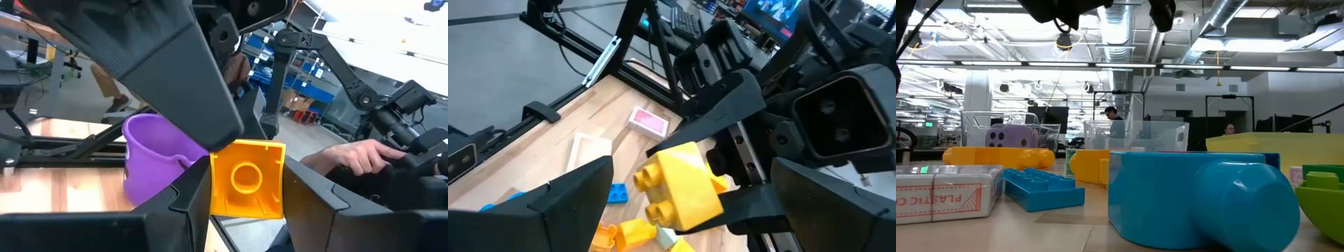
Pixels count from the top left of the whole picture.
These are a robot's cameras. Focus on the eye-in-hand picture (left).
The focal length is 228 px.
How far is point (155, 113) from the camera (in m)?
0.461
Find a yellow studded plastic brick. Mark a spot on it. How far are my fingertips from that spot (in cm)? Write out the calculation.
Where the fingertips would meet: at (246, 168), depth ~ 11.0 cm
Yellow studded plastic brick: at (246, 178), depth ~ 10.0 cm
Forward = object depth - fingertip depth = 10.0 - 11.0 = -1.0 cm
Right of the fingertips ~ -0.1 cm
Down from the fingertips ~ 0.3 cm
Distance = sqrt(forward**2 + right**2 + down**2) = sqrt((-1.0)**2 + (-0.1)**2 + 0.3**2) = 1.0 cm
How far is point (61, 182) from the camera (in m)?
0.380
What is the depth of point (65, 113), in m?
2.061
